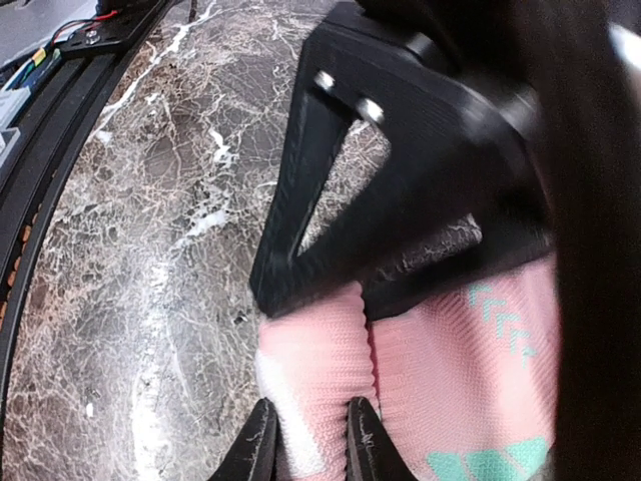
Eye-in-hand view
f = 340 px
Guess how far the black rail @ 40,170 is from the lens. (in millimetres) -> About 148 millimetres.
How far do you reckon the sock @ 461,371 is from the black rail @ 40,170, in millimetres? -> About 225 millimetres.
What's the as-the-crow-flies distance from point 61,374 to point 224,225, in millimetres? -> About 92 millimetres.
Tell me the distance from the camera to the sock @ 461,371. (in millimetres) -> About 107 millimetres.
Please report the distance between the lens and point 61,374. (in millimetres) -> About 99 millimetres.
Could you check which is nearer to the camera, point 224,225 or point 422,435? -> Point 422,435.
